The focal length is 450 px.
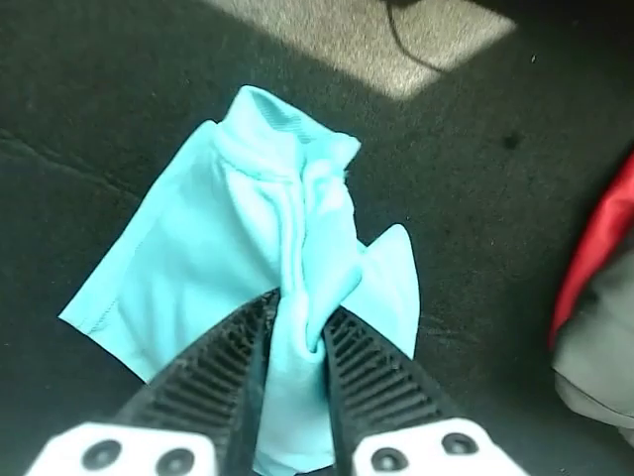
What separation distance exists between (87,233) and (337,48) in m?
0.185

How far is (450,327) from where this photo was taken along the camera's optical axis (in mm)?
271

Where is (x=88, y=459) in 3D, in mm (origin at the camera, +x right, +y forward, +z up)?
(-36, 72, -37)

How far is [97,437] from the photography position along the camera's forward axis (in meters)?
0.075

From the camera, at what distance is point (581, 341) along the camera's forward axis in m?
0.234

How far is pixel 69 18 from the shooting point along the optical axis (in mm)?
269

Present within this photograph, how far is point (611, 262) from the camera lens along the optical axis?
0.243 metres

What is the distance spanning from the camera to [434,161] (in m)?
0.266

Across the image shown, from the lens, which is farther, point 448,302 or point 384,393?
point 448,302

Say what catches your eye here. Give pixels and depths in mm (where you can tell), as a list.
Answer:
- black table cover [90,89]: 270 mm
- turquoise shirt [229,249]

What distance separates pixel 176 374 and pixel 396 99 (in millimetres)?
215

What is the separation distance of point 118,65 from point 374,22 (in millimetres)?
153

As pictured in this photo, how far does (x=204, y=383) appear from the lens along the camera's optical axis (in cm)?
9.4

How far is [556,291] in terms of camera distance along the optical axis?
0.885ft

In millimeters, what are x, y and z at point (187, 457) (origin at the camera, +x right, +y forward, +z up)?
(-20, 73, -37)

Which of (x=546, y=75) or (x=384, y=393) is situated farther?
(x=546, y=75)

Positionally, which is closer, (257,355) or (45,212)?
(257,355)

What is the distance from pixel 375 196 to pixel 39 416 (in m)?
0.247
